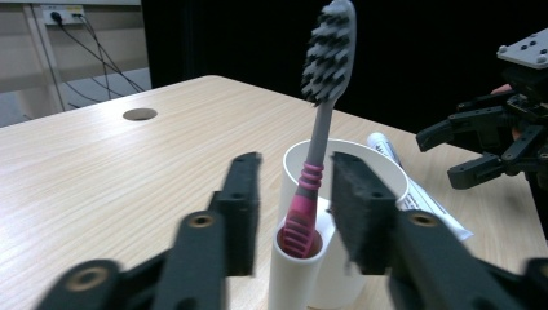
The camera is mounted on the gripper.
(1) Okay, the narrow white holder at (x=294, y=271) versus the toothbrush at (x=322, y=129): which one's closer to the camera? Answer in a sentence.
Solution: Of the narrow white holder at (x=294, y=271) and the toothbrush at (x=322, y=129), the shallower in depth is the toothbrush.
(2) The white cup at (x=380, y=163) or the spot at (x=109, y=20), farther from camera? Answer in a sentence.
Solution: Out of the white cup at (x=380, y=163) and the spot at (x=109, y=20), the one further from the camera is the spot at (x=109, y=20).
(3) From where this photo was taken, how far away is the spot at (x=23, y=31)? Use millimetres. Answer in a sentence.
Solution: The spot at (x=23, y=31) lies at roughly 1210 millimetres from the camera.
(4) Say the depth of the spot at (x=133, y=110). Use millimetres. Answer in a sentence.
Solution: From the viewpoint of this photo, the spot at (x=133, y=110) is 444 millimetres away.
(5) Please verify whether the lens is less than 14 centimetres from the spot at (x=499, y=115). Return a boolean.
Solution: false
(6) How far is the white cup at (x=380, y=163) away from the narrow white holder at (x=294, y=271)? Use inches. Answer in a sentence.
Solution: distance from the white cup at (x=380, y=163) to the narrow white holder at (x=294, y=271) is roughly 4.3 inches
